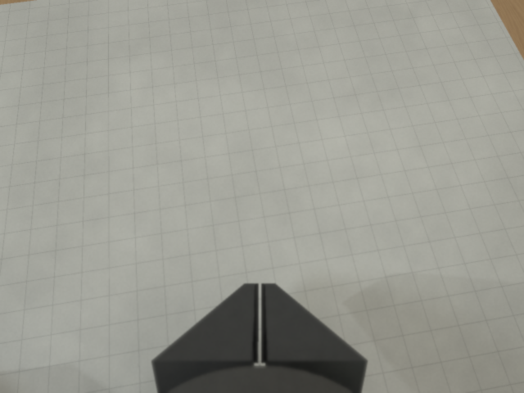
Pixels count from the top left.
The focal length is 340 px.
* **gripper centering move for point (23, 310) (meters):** 0.105 left; 0.021 down
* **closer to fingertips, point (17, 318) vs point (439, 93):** point (17, 318)
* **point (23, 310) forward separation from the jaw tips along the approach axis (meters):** 0.014
